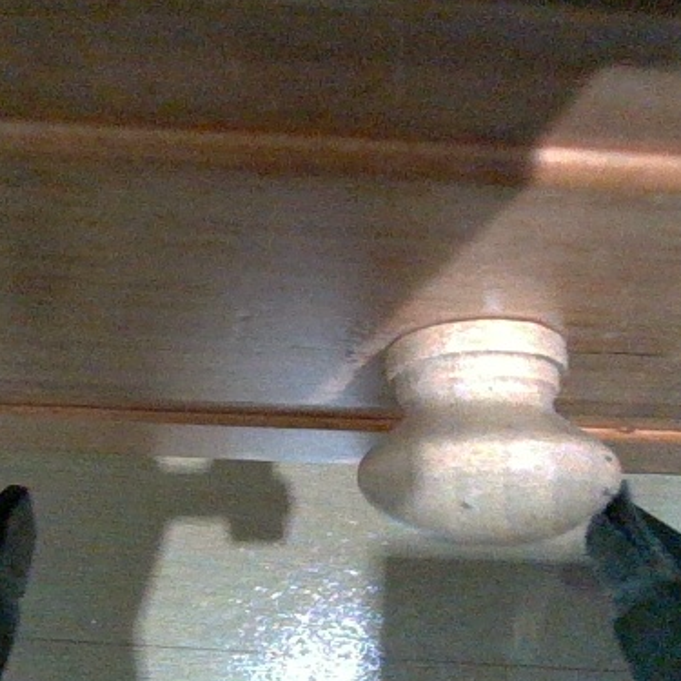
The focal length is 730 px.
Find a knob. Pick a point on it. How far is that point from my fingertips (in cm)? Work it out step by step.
Where the fingertips would meet: at (306, 519), depth ≈ 10.2 cm
Knob: at (489, 434), depth ≈ 8.1 cm
Forward = object depth - fingertip depth = 8.1 - 10.2 = -2.1 cm
Right of the fingertips ≈ 1.9 cm
Down from the fingertips ≈ -1.4 cm
Total distance = sqrt(forward^2 + right^2 + down^2) = sqrt((-2.1)^2 + 1.9^2 + (-1.4)^2) = 3.2 cm
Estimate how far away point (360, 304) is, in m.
0.084
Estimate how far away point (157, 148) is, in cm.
6.2
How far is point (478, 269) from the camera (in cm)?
7.5
